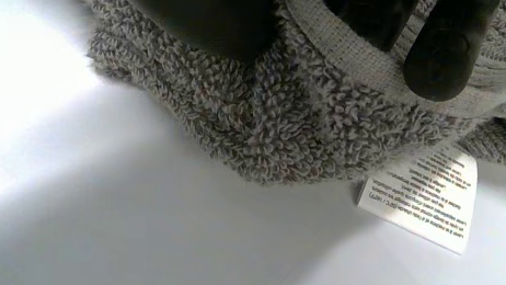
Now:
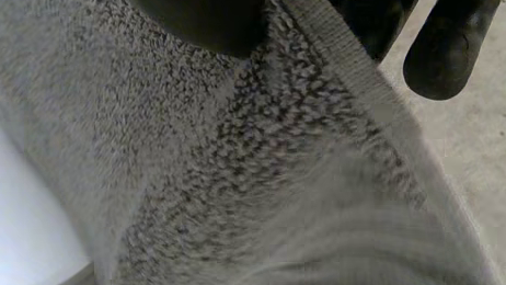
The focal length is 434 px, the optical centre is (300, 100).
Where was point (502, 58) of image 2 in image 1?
out of view
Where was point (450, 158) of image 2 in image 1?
out of view
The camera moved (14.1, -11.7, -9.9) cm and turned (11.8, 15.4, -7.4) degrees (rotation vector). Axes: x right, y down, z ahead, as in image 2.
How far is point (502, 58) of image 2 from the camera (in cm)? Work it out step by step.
Match in image 1: out of view, so can't triangulate
Estimated depth ≈ 61.0 cm
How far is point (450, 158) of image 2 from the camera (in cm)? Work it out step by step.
Match in image 1: out of view, so can't triangulate
Estimated depth ≈ 65.2 cm
